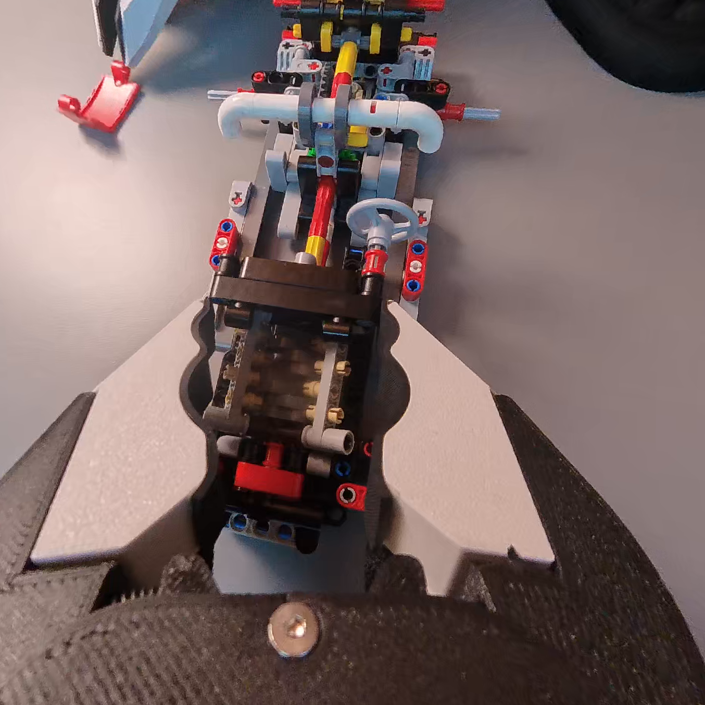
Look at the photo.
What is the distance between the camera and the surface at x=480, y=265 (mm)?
The distance between the lens and the surface at x=480, y=265 is 193 mm.
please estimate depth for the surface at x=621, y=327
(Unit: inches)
The surface at x=621, y=327 sits 7.4 in from the camera.
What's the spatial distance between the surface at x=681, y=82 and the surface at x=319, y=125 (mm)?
The segment joining the surface at x=681, y=82 and the surface at x=319, y=125 has a length of 180 mm.
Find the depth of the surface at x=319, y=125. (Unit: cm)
The surface at x=319, y=125 sits 14.5 cm from the camera.
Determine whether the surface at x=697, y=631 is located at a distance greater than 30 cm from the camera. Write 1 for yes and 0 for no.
0
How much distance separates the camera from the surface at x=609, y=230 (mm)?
The range from the camera to the surface at x=609, y=230 is 198 mm.
